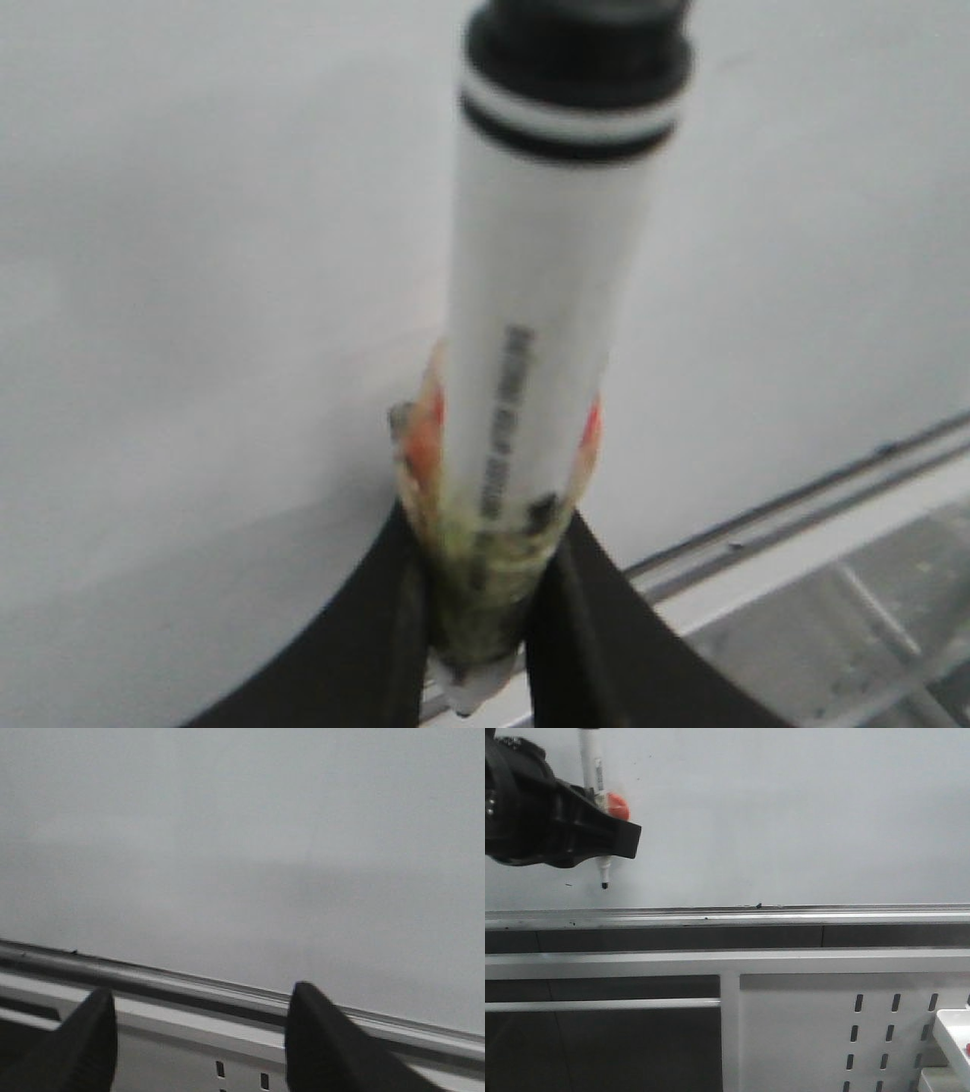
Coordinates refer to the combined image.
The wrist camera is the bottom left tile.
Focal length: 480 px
the board at x=232, y=811 vertical alignment error from the tool axis, hand camera: up 1.9 cm
the board at x=232, y=811 offset left or right of the jaws: right 1.6 cm
the board at x=232, y=811 depth along approach from the fingertips: 16.1 cm
